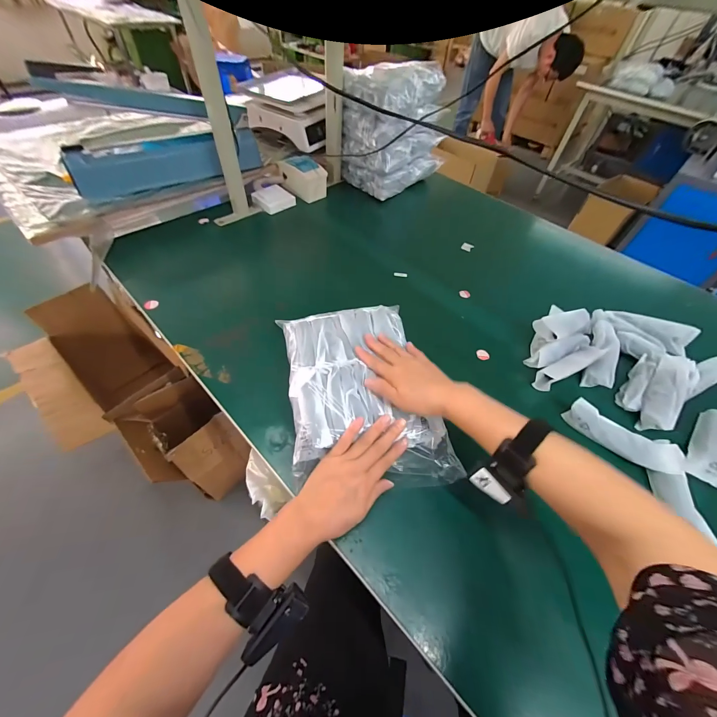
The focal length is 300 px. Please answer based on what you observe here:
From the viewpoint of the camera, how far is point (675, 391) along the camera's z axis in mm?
507

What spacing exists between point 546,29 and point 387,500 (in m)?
2.866

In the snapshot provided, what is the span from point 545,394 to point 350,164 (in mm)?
795

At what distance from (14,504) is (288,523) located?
1658mm

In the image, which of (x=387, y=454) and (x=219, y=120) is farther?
(x=219, y=120)

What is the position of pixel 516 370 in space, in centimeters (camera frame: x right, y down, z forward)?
(29.8, 2.3, 57.3)

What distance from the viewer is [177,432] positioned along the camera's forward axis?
1.019 meters

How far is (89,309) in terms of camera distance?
46.20 inches

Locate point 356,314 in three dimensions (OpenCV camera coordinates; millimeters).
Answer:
(-4, -76, 529)

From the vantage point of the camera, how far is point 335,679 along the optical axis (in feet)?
1.327

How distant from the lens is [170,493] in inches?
55.57

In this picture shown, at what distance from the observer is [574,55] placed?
5.893ft

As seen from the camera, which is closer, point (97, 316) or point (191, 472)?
point (191, 472)

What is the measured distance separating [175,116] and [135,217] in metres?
0.533

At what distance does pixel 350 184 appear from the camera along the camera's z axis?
92.6 centimetres

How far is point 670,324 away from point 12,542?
2.290 m

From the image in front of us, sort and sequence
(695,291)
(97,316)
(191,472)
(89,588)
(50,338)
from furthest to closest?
(89,588), (97,316), (50,338), (191,472), (695,291)

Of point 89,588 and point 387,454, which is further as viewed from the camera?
point 89,588

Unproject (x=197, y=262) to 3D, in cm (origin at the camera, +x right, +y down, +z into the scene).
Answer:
(-39.9, -23.7, 75.0)

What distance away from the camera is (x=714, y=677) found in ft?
0.533

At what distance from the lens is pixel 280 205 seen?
2.669 ft

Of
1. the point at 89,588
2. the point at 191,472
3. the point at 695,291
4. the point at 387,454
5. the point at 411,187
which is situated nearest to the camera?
the point at 387,454

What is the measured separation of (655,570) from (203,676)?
1.227ft
